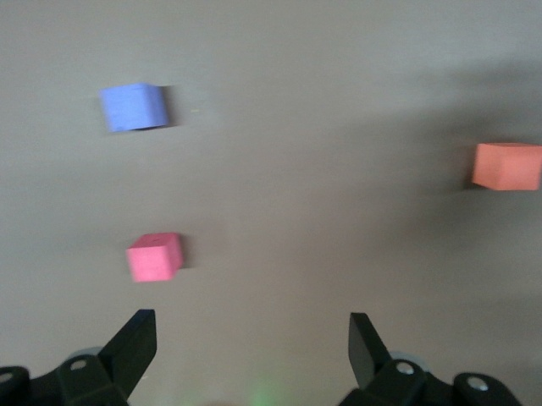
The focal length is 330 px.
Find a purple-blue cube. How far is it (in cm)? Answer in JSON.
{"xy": [132, 106], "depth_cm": 45.0}
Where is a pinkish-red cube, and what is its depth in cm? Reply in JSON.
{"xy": [154, 256], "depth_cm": 51.0}
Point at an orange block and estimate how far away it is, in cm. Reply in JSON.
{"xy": [507, 166], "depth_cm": 46.1}
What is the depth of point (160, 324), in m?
0.615
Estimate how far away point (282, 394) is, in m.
0.652
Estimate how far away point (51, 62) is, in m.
0.491
